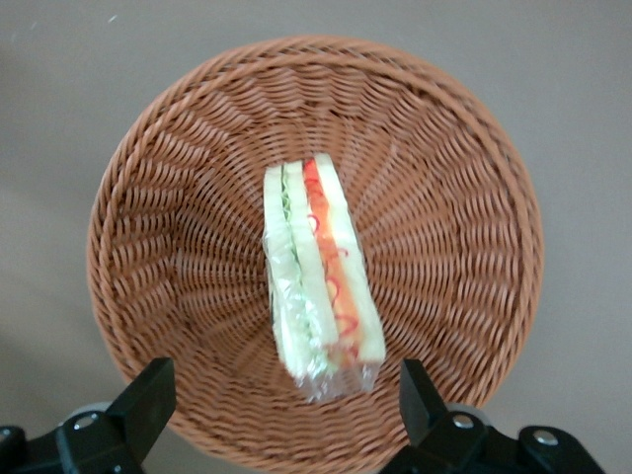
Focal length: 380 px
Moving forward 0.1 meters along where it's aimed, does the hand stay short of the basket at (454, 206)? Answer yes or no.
Yes.

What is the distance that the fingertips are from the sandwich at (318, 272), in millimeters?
53 millimeters.

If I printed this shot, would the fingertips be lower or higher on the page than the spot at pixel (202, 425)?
Higher.

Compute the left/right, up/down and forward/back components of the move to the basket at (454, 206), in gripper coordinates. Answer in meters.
0.113 meters to the right, 0.058 meters up, 0.129 meters forward.

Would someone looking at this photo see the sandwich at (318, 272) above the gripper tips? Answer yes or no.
Yes.

